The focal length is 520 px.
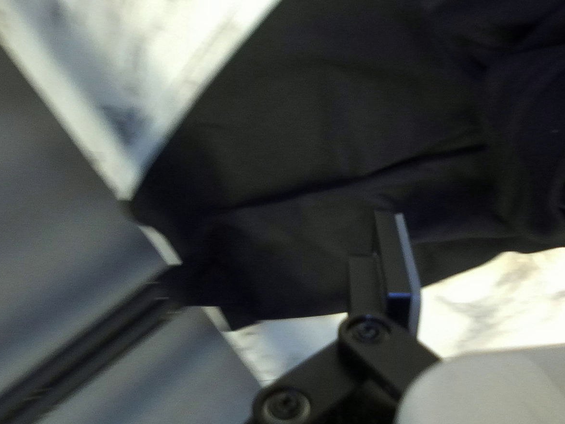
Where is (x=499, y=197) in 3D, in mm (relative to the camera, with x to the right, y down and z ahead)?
(120, -8, 280)

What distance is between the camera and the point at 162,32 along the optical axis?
0.436 m

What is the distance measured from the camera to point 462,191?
12.12 inches

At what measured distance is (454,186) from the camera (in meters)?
0.313

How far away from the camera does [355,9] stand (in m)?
0.301

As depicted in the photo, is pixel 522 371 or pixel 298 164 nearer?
pixel 522 371

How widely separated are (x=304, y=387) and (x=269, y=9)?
0.303 meters

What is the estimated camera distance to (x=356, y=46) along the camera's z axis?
0.312 metres

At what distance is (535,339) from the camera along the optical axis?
1.114ft

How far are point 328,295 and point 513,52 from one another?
0.278 m

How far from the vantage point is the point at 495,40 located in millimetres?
240

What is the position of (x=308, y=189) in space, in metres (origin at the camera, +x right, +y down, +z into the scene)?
(0.020, -0.017, 0.400)

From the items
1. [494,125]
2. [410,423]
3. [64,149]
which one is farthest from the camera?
[64,149]

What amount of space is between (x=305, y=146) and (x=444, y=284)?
143 millimetres

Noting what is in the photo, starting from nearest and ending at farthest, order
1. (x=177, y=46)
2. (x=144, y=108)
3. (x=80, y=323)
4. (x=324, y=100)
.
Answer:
(x=324, y=100), (x=177, y=46), (x=144, y=108), (x=80, y=323)

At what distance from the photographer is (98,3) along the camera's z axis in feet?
1.548

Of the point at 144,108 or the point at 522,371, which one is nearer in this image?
the point at 522,371

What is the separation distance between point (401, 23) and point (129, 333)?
0.478 metres

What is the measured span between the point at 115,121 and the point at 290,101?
25.6 cm

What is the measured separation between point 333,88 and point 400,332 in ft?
0.864

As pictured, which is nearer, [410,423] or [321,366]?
[410,423]

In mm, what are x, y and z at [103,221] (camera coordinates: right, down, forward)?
(-214, 12, 651)

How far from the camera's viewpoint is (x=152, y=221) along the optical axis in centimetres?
58.6
